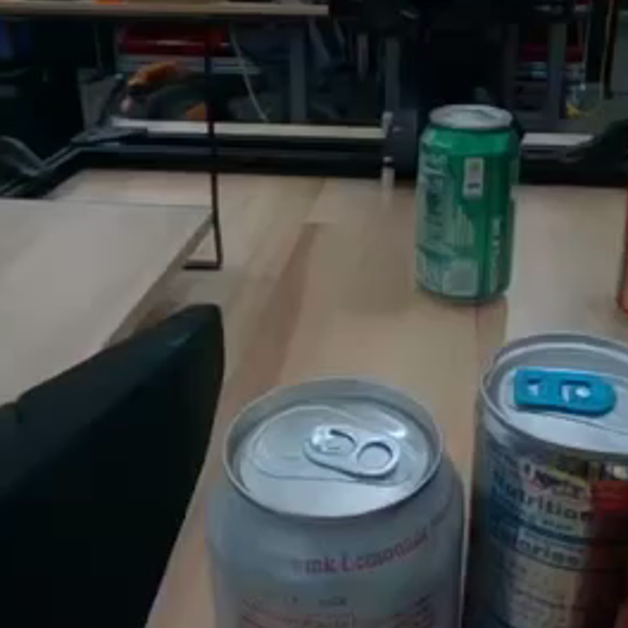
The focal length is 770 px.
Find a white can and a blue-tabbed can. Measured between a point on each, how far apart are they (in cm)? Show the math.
White can: at (338, 510), depth: about 17.3 cm
Blue-tabbed can: at (581, 472), depth: about 17.5 cm
Gap in the image plane: about 5.6 cm
Depth gap = 17.5 - 17.3 = 0.2 cm
Total distance = sqrt(gap in the image plane^2 + depth gap^2) = sqrt(5.6^2 + 0.2^2) = 5.6 cm
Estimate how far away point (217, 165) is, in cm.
76.9
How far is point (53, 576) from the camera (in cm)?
6.5
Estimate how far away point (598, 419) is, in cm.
18.5
